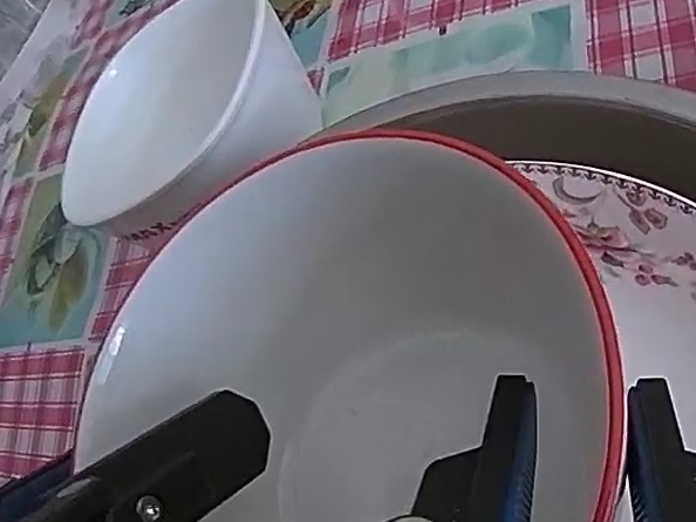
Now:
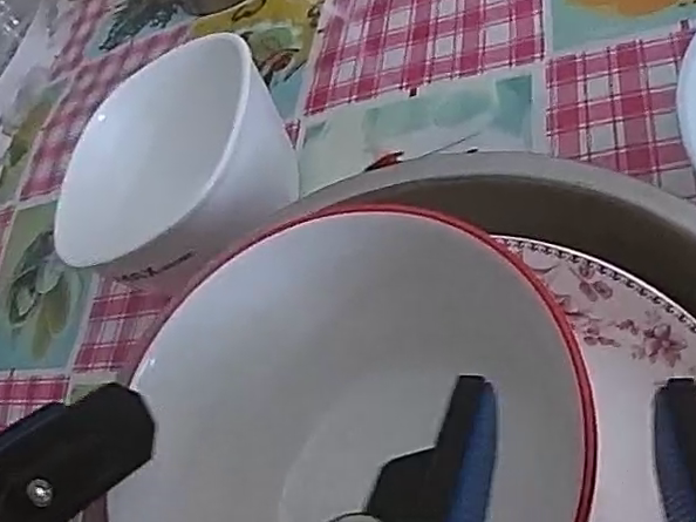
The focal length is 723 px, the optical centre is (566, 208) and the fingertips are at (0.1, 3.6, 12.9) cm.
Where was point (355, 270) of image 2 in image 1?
[354, 209]
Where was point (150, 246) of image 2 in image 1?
[155, 199]
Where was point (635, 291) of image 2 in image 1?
[694, 218]
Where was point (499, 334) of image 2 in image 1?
[527, 286]
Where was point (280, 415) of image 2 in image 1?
[286, 375]
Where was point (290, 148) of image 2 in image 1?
[313, 95]
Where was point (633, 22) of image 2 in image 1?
out of view
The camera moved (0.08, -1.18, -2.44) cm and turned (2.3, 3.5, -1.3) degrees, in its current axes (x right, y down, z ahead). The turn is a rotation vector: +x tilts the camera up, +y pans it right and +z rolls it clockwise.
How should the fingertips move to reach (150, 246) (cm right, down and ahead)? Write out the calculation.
In image 1: (155, 199)
Lens distortion: too large to triangulate
Estimated depth ≈ 23.1 cm
Right of the camera ≈ -15.1 cm
Down from the camera ≈ 1.4 cm
Offset = (right, down, depth) - fingertips = (-15.1, 1.4, 23.1) - (0.1, 3.6, 12.9) = (-15.2, -2.2, 10.2) cm
Between the fingers? no
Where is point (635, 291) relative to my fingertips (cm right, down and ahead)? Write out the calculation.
In image 1: (694, 218)
Lens distortion: small
Without the rotation = (694, 218) rotated by (-2.3, -3.5, 1.3) degrees = (648, 249)
Parallax in y = 249 - 291 = -42 px
Pixels from centre = 249 - 208 = 41 px
Depth = (focal length * move down - pixels from centre * move ahead) / parallax = (723 * (-1.18) - 41 * (-2.44)) / (-42) = (-853.14 - (-100.04)) / (-42) = -753.1 / (-42) = 17.9 cm
Right of the camera = (x - centre x) * depth / focal length = (635 - 566) * 17.9 / 723 = 1.7 cm
Down from the camera = (y - centre y) * depth / focal length = (291 - 208) * 17.9 / 723 = 2.1 cm
Offset = (right, down, depth) - fingertips = (1.7, 2.1, 17.9) - (0.1, 3.6, 12.9) = (1.6, -1.5, 5.0) cm
Between the fingers? no
